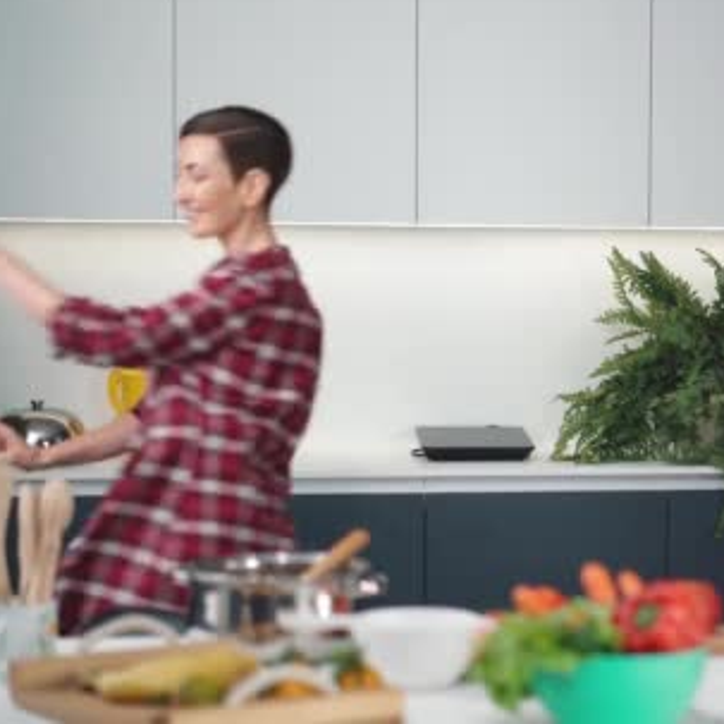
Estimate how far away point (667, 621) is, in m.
2.07
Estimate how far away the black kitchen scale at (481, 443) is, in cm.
462.9
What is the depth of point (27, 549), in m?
2.38
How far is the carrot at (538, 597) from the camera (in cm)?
212.5
